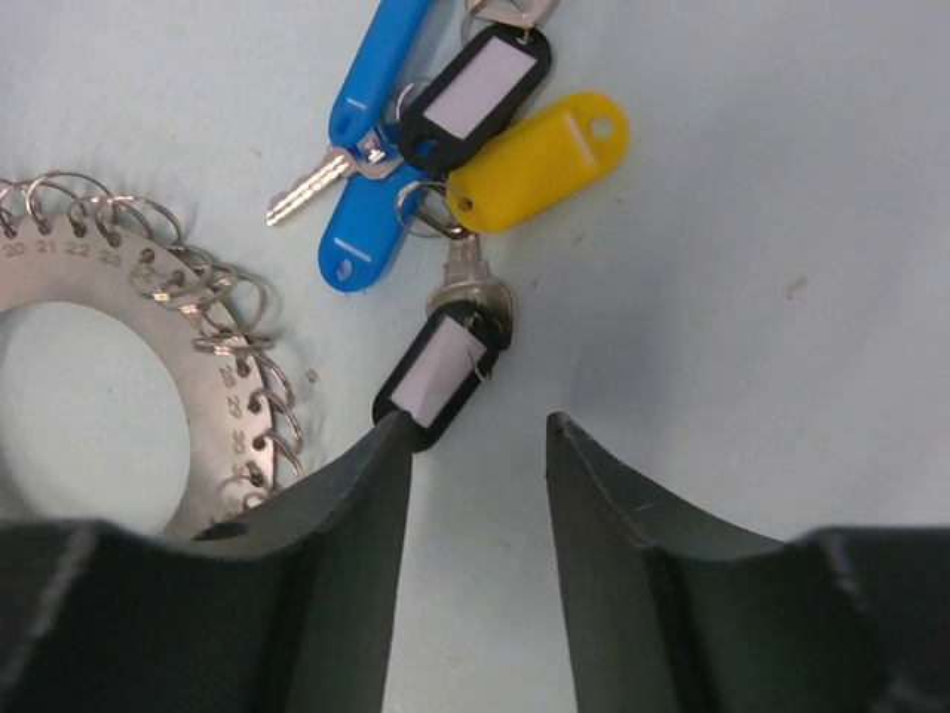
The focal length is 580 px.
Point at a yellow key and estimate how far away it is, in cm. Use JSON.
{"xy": [549, 156], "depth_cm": 14.5}
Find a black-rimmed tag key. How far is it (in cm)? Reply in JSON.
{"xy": [466, 107], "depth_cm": 14.4}
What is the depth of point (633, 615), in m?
0.062
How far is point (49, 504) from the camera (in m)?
0.200
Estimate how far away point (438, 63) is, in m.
0.154
